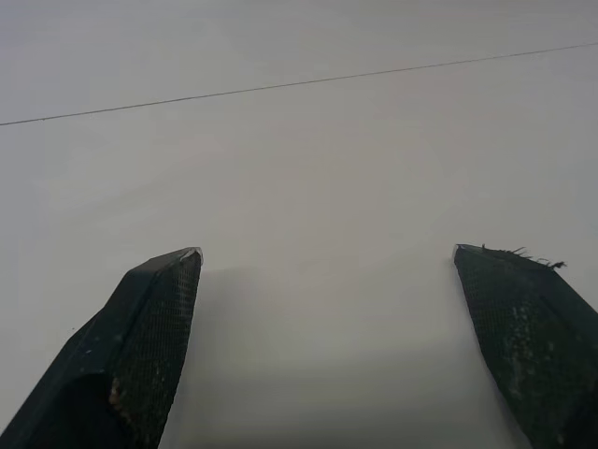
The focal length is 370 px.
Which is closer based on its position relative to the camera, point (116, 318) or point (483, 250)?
point (116, 318)

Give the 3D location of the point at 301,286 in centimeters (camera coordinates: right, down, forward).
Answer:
(0.1, 1.8, 11.1)

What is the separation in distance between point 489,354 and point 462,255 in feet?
0.078

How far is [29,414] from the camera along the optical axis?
5.6 cm

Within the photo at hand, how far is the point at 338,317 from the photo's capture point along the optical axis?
104mm

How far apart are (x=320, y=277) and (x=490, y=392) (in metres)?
0.053

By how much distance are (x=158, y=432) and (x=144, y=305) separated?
0.084ft

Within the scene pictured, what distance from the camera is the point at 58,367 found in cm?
5.9

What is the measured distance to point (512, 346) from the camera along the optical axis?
72 millimetres

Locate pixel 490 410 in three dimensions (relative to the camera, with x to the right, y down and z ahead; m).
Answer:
(0.045, 0.043, 0.086)

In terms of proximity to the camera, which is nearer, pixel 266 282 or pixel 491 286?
pixel 491 286

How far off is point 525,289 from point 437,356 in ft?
0.113

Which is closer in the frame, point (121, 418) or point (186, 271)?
point (121, 418)

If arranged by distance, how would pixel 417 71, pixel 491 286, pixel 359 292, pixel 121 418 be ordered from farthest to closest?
pixel 417 71 > pixel 359 292 > pixel 491 286 > pixel 121 418

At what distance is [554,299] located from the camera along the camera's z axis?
0.064m

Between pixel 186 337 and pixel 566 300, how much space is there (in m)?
0.077

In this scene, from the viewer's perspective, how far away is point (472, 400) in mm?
88

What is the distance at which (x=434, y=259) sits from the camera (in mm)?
112

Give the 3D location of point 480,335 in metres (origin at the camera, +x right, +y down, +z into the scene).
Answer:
(0.043, 0.025, 0.086)

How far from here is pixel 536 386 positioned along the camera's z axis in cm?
6.6

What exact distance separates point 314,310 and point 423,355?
0.031 metres

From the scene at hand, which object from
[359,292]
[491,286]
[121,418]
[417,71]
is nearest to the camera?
[121,418]

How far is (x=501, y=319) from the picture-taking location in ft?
0.251
